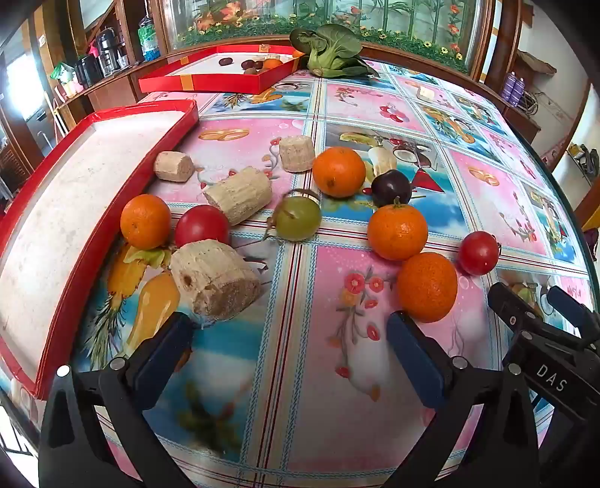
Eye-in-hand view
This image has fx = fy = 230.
The depth at the dark plum seen at (391, 188) is 136 mm.
Straight-line distance, the dark plum seen at (391, 188) to the point at (184, 427): 183 mm.
The glossy fruit-print tabletop seen at (338, 338) has a depth from the camera of 106 mm.
Looking through the camera, the green grape seen at (297, 219) is about 123 mm away.
The direct distance between the glossy fruit-print tabletop seen at (338, 338) and the green grape seen at (297, 219) works out to 66 mm.
The distance from the point at (256, 414) to the point at (447, 332) is 112 mm.
The estimated depth of the point at (184, 427) from the camera is 79 mm.
The distance between the lens and the point at (250, 346) is 105 mm.
